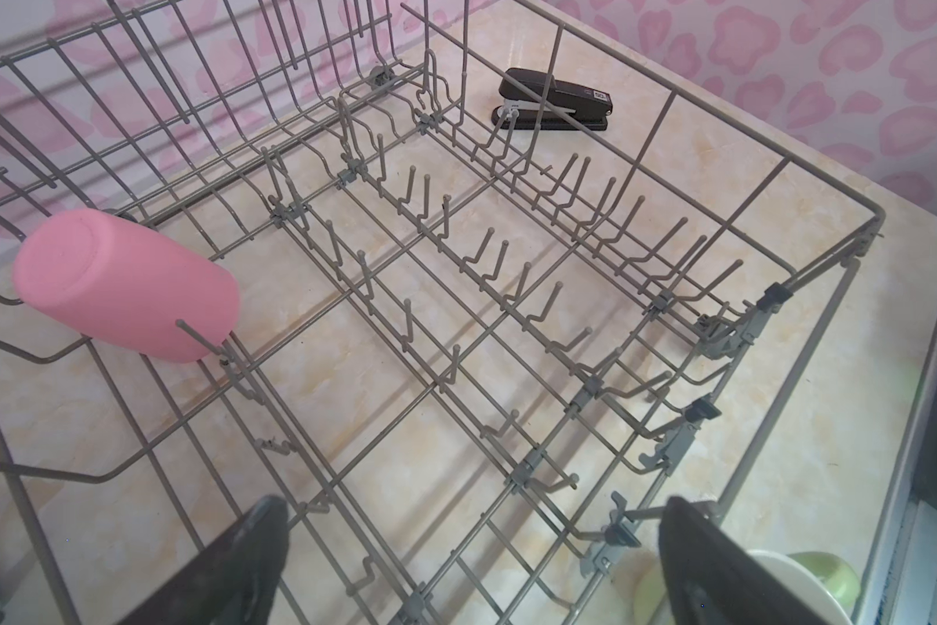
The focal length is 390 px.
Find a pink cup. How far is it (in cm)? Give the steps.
Position in the image: (126, 285)
Edges: (105, 341), (150, 229)
Size in pixels = sqrt((150 - 105)^2 + (341 - 229)^2) = 121 px
Real size: about 7.1 cm
Distance from the camera = focal length * real size / size in pixels = 390 * 7.1 / 121 = 22.9 cm
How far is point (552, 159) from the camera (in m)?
0.484
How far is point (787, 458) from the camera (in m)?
0.331
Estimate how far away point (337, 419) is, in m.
0.321
